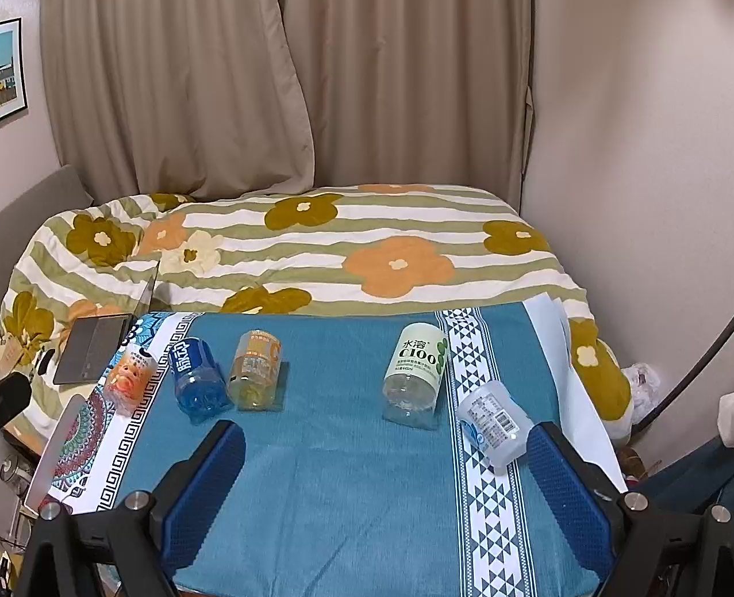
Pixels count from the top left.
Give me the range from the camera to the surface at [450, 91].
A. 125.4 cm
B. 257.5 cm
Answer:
A. 125.4 cm
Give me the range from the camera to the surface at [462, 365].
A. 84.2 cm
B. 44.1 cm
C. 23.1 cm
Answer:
B. 44.1 cm
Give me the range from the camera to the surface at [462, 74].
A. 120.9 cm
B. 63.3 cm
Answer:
A. 120.9 cm
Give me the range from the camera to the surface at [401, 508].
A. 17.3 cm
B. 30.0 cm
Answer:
B. 30.0 cm
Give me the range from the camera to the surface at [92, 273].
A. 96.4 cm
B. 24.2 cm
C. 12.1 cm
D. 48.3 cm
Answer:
A. 96.4 cm
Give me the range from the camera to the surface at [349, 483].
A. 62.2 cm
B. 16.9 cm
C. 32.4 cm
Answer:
C. 32.4 cm
